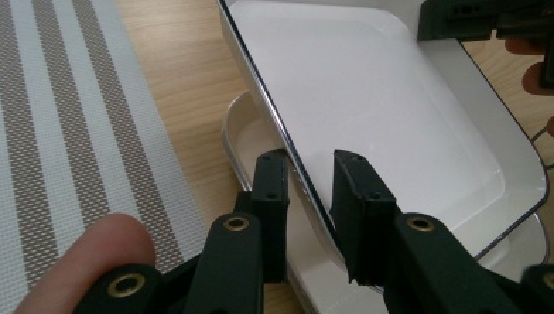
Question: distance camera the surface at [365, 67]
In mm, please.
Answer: approx. 181 millimeters

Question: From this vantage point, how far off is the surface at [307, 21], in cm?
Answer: approx. 17.9 centimeters

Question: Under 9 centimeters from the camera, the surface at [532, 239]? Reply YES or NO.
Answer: NO

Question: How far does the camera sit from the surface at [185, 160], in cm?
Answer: approx. 16.8 centimeters

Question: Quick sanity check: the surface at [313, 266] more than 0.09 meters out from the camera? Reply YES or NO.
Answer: YES

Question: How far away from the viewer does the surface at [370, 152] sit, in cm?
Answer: approx. 15.8 centimeters

